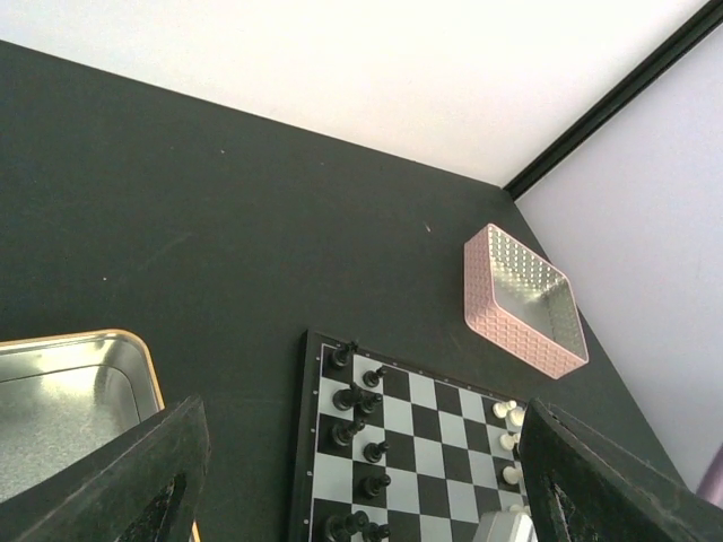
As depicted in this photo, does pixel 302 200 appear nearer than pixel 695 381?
Yes

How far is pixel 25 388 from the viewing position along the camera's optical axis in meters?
0.264

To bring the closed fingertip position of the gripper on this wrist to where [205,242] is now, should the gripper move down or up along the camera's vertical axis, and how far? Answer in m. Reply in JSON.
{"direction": "up", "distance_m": 0.062}

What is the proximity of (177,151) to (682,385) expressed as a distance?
79.0 cm

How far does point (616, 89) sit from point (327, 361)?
0.741 m

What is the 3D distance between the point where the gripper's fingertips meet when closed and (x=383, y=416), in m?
0.303

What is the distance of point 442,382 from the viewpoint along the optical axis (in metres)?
0.450

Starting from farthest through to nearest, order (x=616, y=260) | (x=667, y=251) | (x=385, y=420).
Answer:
(x=616, y=260) > (x=667, y=251) > (x=385, y=420)

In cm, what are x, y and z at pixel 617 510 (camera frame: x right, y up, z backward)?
(3.5, -3.3, -6.0)

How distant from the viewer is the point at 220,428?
1.045 feet

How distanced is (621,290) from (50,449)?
2.684 ft

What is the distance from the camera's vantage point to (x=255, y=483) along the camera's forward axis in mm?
310

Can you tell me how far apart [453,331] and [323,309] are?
179mm

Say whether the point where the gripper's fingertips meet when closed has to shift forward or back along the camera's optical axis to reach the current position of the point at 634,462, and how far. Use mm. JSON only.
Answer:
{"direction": "back", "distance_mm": 31}

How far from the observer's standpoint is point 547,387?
577 millimetres

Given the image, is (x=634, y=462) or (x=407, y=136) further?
(x=407, y=136)

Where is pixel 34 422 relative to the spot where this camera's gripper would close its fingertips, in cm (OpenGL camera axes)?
(-19.4, -5.5, -16.2)

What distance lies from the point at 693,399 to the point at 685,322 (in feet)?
0.387

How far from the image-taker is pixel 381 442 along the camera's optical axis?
36.7 centimetres

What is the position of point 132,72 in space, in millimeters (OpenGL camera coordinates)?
(-271, 237, -515)

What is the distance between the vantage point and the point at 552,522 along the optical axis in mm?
80

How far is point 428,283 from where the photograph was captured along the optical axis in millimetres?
561

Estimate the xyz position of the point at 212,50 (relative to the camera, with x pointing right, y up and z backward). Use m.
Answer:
(-0.178, 0.265, -0.520)

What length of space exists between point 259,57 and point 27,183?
1.022 feet

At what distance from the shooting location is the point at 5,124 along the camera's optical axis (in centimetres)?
36.1

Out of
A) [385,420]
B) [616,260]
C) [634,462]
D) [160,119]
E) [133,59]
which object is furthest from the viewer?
[616,260]

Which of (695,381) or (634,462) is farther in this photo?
(695,381)
